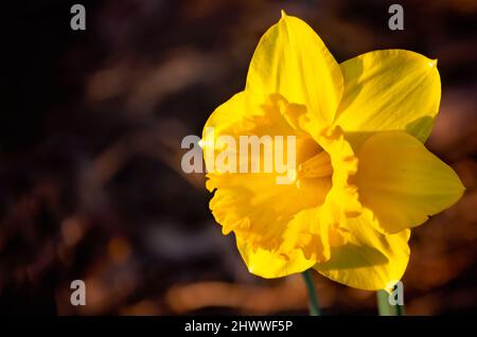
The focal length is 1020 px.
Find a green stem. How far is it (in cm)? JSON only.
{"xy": [312, 294], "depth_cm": 35.6}
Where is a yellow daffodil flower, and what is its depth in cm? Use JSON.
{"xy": [332, 159], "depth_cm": 32.9}
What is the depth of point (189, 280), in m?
0.458
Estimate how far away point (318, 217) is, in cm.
33.8
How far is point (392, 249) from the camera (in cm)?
32.5
